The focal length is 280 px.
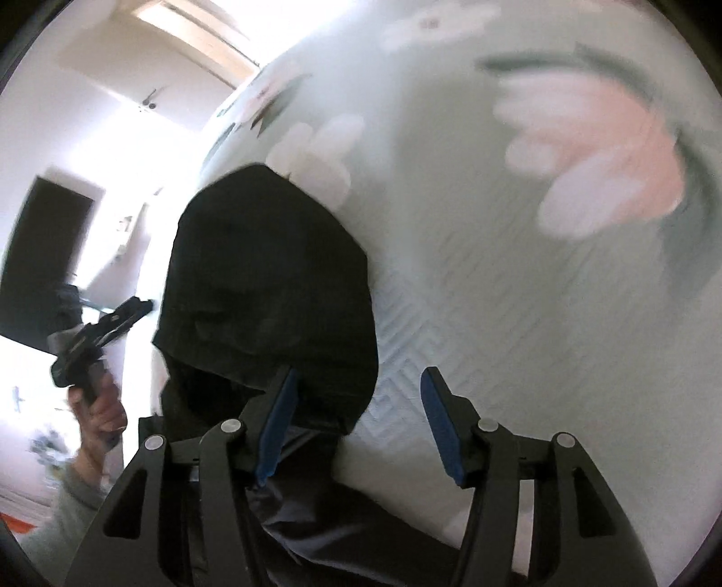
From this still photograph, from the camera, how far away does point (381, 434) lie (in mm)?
137

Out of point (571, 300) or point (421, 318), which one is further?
point (421, 318)

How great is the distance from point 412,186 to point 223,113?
70.7 centimetres

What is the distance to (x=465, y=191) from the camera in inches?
5.86

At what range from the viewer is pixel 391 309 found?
0.509 feet

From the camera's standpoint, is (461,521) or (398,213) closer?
(461,521)

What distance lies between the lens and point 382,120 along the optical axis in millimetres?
204

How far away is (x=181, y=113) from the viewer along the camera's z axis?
4.624 ft

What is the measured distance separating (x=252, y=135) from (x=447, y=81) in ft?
0.99

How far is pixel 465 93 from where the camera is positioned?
0.17 metres

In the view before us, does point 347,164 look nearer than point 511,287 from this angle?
No

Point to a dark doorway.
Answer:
(41,262)

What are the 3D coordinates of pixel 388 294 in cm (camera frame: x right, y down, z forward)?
(1.5, -0.3, 15.8)

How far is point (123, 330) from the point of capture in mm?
257

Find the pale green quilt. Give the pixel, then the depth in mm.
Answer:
[519,294], 120 mm

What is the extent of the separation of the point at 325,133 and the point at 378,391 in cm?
24.0

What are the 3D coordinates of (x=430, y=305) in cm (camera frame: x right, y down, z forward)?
(3.6, 0.3, 14.3)

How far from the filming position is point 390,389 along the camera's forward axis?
0.14m

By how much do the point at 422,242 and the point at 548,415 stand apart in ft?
0.37
